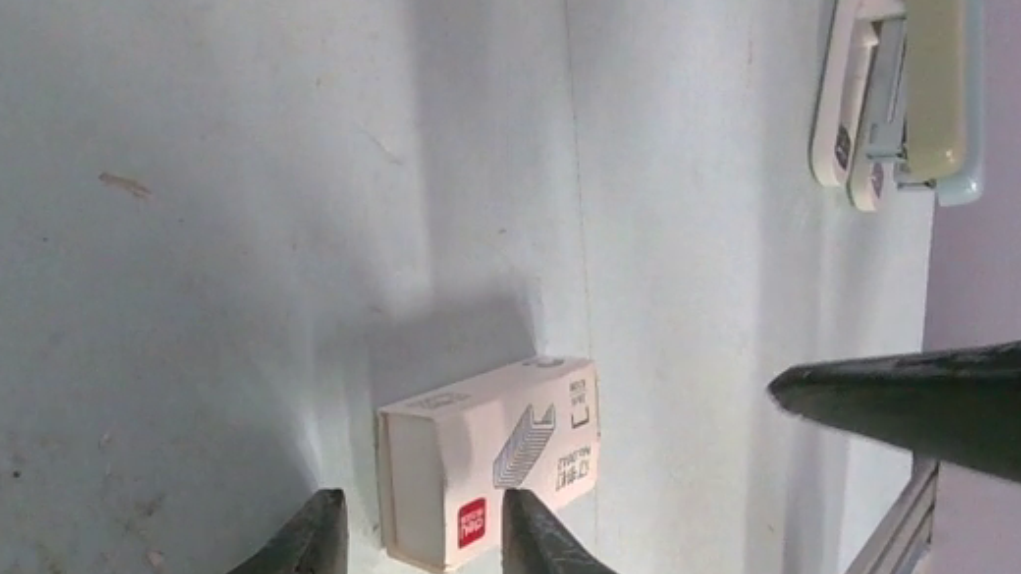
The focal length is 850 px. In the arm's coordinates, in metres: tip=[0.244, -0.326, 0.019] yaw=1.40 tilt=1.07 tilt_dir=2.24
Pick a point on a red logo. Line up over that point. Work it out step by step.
Red logo: at (472, 516)
Where the gripper would land: (360, 491)
Gap right in the picture: about 0.013 m
Gap up in the picture: about -0.005 m
Picture right, in the arm's axes = (cos(yaw), sin(yaw)) = (cos(1.40), sin(1.40)) = (0.170, 0.985)
Picture up, in the arm's axes = (-sin(yaw), cos(yaw)) = (-0.985, 0.170)
Move = gap right * picture right + gap up * picture up = 0.013 * (0.170, 0.985) + (-0.005) * (-0.985, 0.170) = (0.007, 0.012) m
Goal = tip + move = (0.244, -0.326) + (0.007, 0.012) = (0.251, -0.314) m
Length of the move = sqrt(0.007^2 + 0.012^2) = 0.014 m
Already lined up (within 0.02 m)? 0.014 < 0.02, so yes
